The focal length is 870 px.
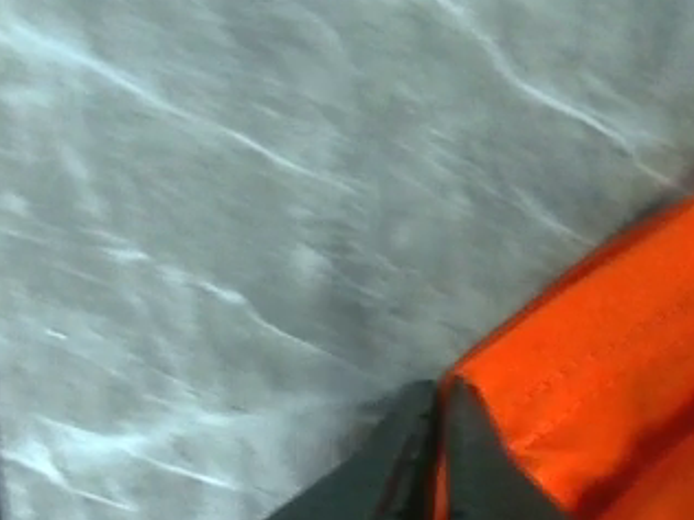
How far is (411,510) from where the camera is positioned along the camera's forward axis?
0.303ft

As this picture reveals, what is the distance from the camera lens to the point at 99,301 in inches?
5.66

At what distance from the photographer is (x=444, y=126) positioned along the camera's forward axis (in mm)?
132

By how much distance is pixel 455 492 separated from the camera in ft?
0.310

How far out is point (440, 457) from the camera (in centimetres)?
11.3

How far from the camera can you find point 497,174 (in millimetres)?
134

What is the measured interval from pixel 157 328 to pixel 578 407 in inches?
2.76

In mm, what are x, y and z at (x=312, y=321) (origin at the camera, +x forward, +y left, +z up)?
(144, 5, -10)

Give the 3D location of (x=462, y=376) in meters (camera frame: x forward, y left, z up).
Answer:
(0.145, -0.020, -0.020)

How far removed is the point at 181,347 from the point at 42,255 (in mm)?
25

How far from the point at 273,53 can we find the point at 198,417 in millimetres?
63

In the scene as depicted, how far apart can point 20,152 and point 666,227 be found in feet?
0.318

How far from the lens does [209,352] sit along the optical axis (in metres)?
0.147

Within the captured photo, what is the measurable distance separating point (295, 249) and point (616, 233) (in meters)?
0.052

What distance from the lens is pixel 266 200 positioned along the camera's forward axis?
0.449 feet

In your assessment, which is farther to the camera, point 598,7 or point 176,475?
point 176,475

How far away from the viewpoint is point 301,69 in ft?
0.424

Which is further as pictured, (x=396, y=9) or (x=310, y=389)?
(x=310, y=389)

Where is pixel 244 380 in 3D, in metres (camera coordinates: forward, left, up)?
(0.149, 0.017, -0.020)

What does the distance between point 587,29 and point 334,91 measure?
39mm

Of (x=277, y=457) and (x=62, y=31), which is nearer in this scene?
(x=62, y=31)
